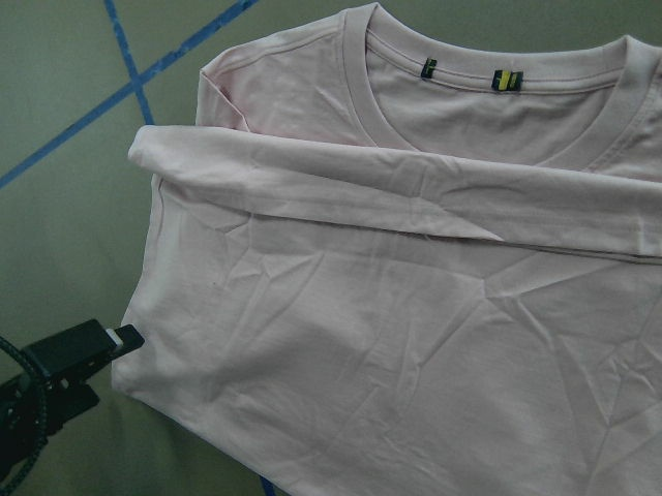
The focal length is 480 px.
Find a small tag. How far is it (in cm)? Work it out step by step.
Position in the image: (507, 82)
Edge pixels: (492, 81), (521, 81)
Apparent size = 521 - 492 = 29 px
Actual size ≈ 1.7 cm
Distance from the camera = focal length · actual size / apparent size = 480 · 1.7 / 29 = 28.1 cm
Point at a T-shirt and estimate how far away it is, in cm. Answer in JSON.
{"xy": [398, 295], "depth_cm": 33.3}
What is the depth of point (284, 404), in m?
0.37
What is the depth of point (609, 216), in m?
0.28
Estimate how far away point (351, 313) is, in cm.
34.5
